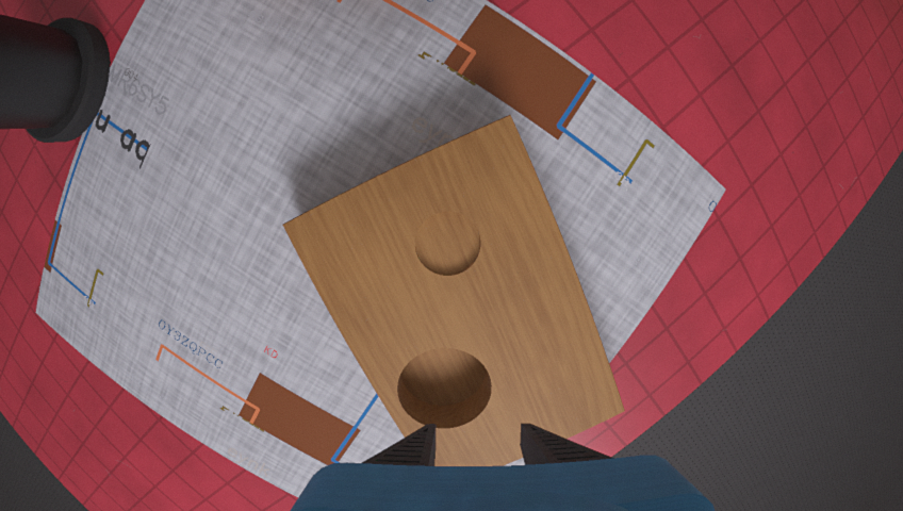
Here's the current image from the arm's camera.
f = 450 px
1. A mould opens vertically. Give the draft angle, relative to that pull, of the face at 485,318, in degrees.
~90°
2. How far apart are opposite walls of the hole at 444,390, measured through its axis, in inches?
~2 inches
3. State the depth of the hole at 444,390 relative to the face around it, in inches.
~1 inch
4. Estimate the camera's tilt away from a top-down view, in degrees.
~13°
